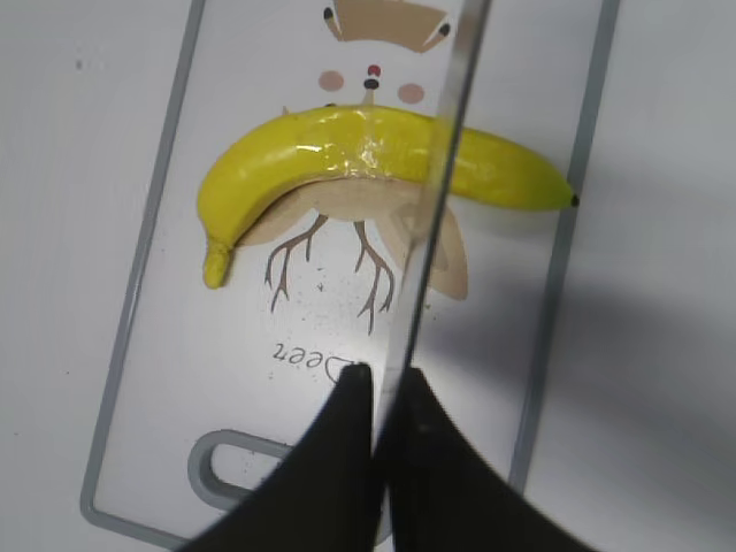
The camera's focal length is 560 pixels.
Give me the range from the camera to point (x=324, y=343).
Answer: 279 mm
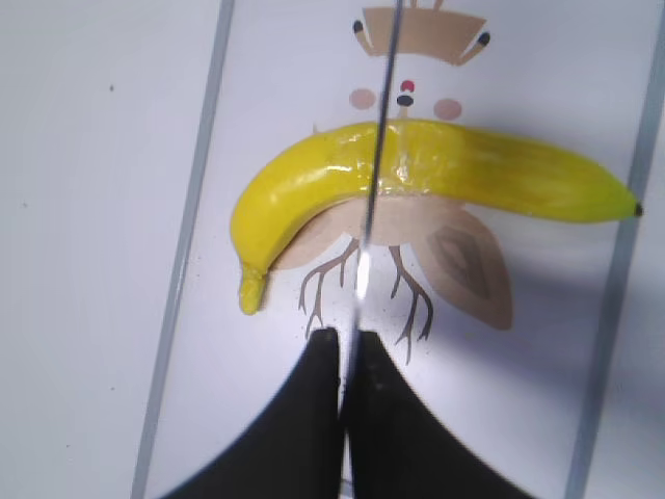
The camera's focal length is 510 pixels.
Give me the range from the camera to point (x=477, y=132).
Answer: 226 mm
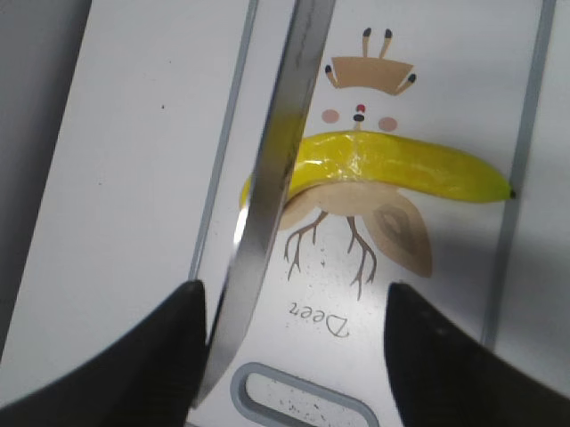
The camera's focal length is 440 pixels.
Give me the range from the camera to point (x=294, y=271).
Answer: 310 mm
